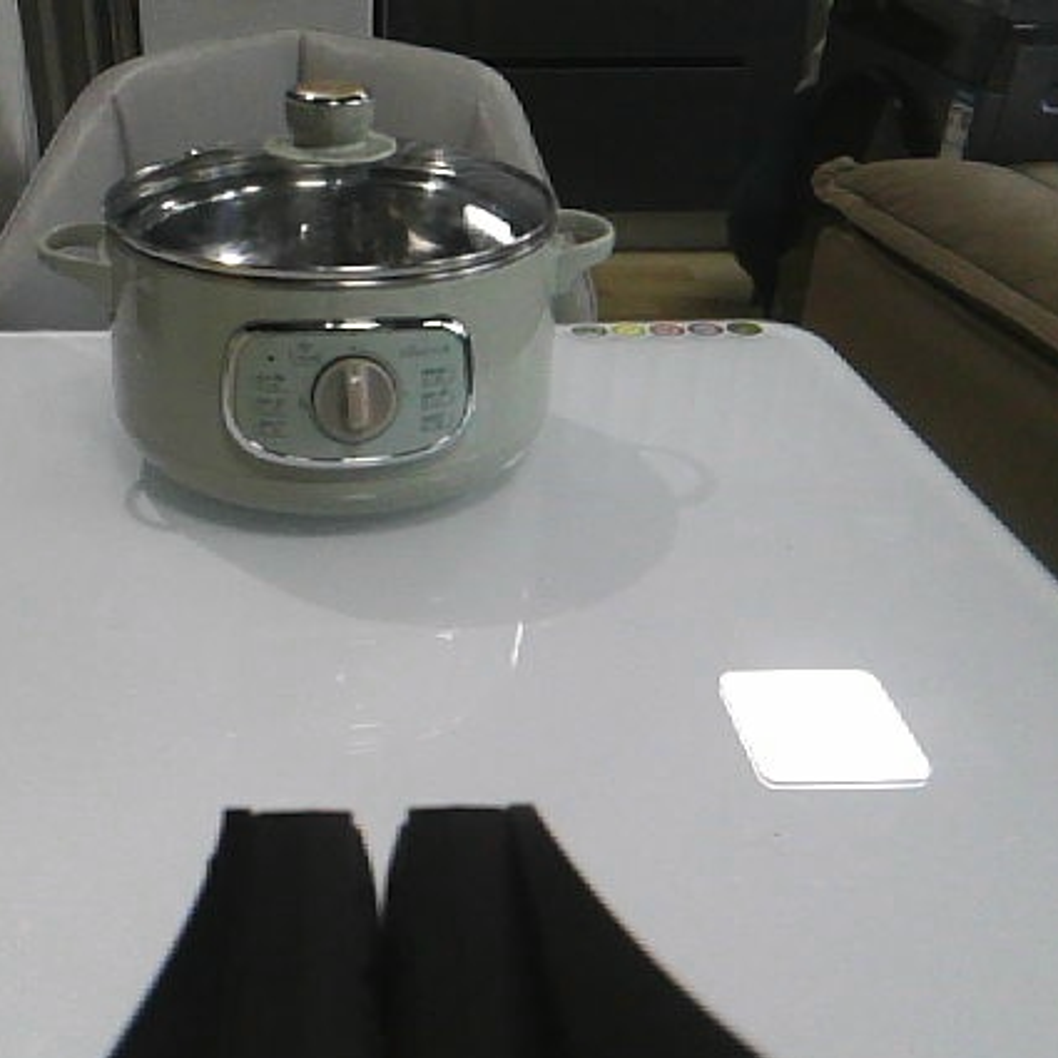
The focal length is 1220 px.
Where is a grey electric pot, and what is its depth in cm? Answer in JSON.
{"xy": [329, 299], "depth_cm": 56.4}
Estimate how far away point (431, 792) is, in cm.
47.0
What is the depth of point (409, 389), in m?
0.584
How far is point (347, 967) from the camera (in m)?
0.097
